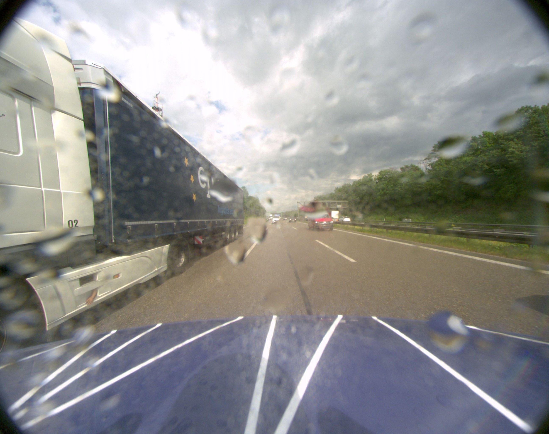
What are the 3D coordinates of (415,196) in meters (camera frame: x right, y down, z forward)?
(36.17, -5.77, 49.95)

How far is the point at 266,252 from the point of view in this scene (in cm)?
908

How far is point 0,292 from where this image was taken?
2017 mm

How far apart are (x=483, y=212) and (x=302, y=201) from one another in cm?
5233

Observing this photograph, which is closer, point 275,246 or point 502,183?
point 275,246

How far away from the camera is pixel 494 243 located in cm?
690

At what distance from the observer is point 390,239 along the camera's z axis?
1218cm

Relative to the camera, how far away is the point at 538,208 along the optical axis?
85.2 ft

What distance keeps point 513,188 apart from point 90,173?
151ft

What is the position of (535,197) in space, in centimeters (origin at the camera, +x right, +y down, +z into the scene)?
(3625, -302, 2692)

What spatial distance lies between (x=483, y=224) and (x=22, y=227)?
39.2m

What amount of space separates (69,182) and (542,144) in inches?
1851

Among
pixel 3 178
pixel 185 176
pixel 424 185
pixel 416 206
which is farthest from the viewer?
pixel 416 206

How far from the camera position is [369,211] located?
247ft

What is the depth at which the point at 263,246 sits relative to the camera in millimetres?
10990

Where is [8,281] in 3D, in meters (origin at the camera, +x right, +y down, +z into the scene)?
(-2.67, 0.62, 1.93)

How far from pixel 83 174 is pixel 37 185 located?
56 centimetres

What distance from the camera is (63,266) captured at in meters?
2.43

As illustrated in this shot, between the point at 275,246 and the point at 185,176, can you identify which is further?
the point at 275,246

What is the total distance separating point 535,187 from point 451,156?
2111 cm

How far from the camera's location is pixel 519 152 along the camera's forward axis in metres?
27.7

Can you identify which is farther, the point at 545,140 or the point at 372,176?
the point at 372,176

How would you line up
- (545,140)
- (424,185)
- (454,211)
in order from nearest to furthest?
(545,140), (454,211), (424,185)
